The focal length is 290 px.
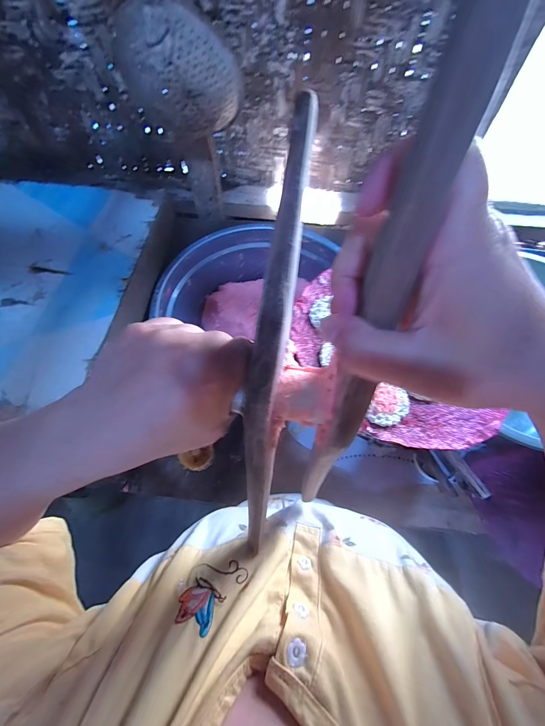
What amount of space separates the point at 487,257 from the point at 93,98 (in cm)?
85.3

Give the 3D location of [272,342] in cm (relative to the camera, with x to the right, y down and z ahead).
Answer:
(0.0, -1.1, 15.4)

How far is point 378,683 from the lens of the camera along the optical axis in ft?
0.554

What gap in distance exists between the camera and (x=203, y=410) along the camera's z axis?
16.3 centimetres

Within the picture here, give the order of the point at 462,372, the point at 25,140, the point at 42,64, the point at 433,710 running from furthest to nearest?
the point at 25,140, the point at 42,64, the point at 433,710, the point at 462,372

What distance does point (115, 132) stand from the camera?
0.670 metres

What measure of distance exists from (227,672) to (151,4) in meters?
0.654

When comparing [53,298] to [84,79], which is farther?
[84,79]

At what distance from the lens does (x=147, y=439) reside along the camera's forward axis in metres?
0.157

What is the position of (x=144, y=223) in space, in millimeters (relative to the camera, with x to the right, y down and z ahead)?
(-238, -258, 537)

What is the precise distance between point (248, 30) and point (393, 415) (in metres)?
0.710

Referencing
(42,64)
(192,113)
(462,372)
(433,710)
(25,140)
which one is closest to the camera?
(462,372)

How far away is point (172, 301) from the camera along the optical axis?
59.1cm

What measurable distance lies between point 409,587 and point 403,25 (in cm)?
78.8

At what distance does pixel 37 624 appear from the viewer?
0.600ft

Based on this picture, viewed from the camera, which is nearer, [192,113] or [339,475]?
[192,113]

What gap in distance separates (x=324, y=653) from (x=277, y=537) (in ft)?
0.307

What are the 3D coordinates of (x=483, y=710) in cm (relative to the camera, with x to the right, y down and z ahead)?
(10.9, 17.9, 14.9)

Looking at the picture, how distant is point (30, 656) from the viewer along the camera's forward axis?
6.61 inches

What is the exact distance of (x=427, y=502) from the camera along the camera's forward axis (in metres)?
0.553

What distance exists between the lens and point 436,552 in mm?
539

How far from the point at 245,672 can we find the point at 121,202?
0.685m

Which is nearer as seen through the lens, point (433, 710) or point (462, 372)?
point (462, 372)
